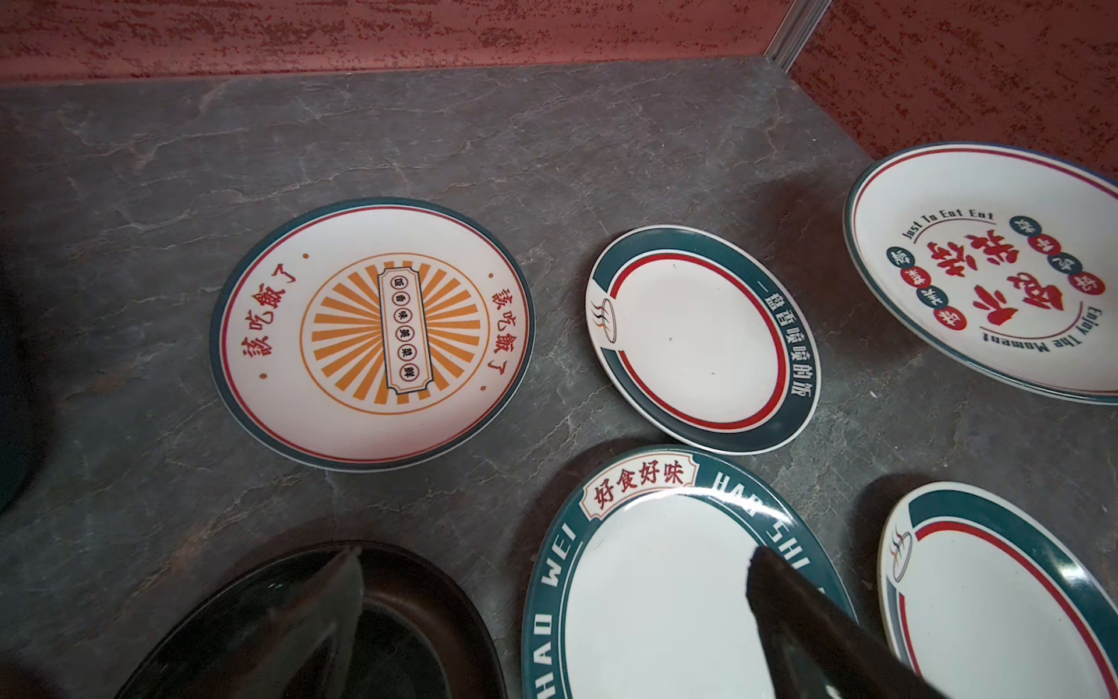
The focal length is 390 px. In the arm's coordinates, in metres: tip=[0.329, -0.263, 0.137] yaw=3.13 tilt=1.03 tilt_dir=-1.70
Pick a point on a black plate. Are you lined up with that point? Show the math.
Black plate: pixel (411, 629)
Spot straight below the gripper: (502, 592)
Gap right in the picture ~ -0.041 m
Gap up in the picture ~ -0.014 m
Picture right, in the arm's axes = (cos(yaw), sin(yaw)) = (cos(3.13), sin(3.13)) = (-1.000, 0.012)
Picture up, in the arm's axes = (-sin(yaw), cos(yaw)) = (-0.012, -1.000)
Move = gap right * picture right + gap up * picture up = -0.041 * (-1.000, 0.012) + (-0.014) * (-0.012, -1.000) = (0.041, 0.014) m
Target = tip + move = (0.329, -0.263) + (0.041, 0.014) = (0.370, -0.249) m
Distance to move = sqrt(0.041**2 + 0.014**2) = 0.043 m
Lined up (within 0.02 m)? 0.043 >= 0.02, so no
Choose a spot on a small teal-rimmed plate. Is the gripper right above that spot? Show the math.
Small teal-rimmed plate: pixel (702, 338)
Spot straight below the gripper: (502, 592)
Gap right in the picture ~ 0.141 m
Gap up in the picture ~ 0.156 m
Picture right, in the arm's axes = (cos(yaw), sin(yaw)) = (cos(3.13), sin(3.13)) = (-1.000, 0.012)
Picture up, in the arm's axes = (-sin(yaw), cos(yaw)) = (-0.012, -1.000)
Move = gap right * picture right + gap up * picture up = 0.141 * (-1.000, 0.012) + 0.156 * (-0.012, -1.000) = (-0.143, -0.154) m
Target = tip + move = (0.329, -0.263) + (-0.143, -0.154) = (0.186, -0.417) m
Distance to move = sqrt((-0.143)**2 + (-0.154)**2) = 0.210 m
Lined up (within 0.02 m)? 0.210 >= 0.02, so no
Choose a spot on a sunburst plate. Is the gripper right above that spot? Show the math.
Sunburst plate: pixel (371, 332)
Spot straight below the gripper: (502, 592)
Gap right in the picture ~ -0.091 m
Gap up in the picture ~ 0.130 m
Picture right, in the arm's axes = (cos(yaw), sin(yaw)) = (cos(3.13), sin(3.13)) = (-1.000, 0.012)
Picture up, in the arm's axes = (-sin(yaw), cos(yaw)) = (-0.012, -1.000)
Move = gap right * picture right + gap up * picture up = -0.091 * (-1.000, 0.012) + 0.130 * (-0.012, -1.000) = (0.089, -0.131) m
Target = tip + move = (0.329, -0.263) + (0.089, -0.131) = (0.418, -0.394) m
Distance to move = sqrt(0.089**2 + (-0.131)**2) = 0.158 m
Lined up (within 0.02 m)? 0.158 >= 0.02, so no
